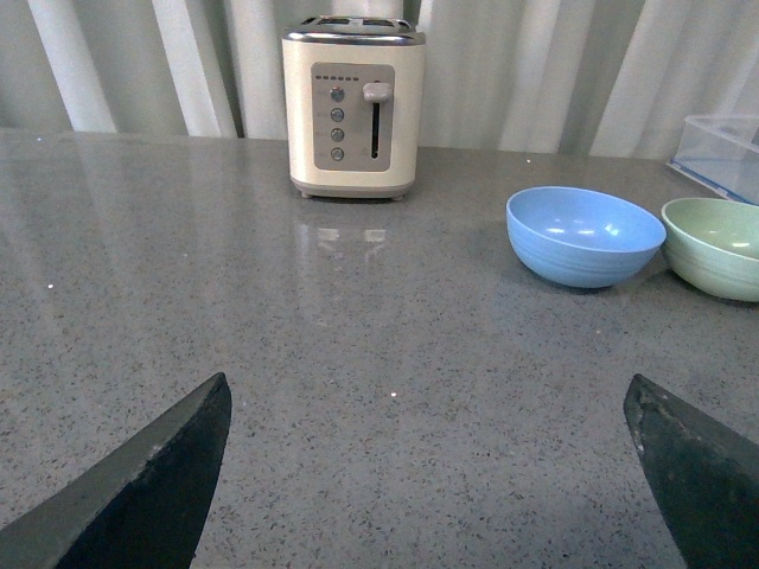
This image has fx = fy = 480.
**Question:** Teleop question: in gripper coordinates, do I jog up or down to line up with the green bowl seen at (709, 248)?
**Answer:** down

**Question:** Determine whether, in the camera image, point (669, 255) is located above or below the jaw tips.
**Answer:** above

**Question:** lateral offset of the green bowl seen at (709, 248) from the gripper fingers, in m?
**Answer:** right 0.260 m

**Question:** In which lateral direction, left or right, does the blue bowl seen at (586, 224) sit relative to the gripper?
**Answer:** right

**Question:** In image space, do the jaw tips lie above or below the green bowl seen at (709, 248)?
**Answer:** below

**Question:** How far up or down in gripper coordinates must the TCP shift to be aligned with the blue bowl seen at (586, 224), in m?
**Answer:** down 0.108 m

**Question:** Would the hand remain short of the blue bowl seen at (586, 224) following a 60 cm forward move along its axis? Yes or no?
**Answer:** no

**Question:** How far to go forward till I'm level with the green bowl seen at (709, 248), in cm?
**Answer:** ~26.9 cm

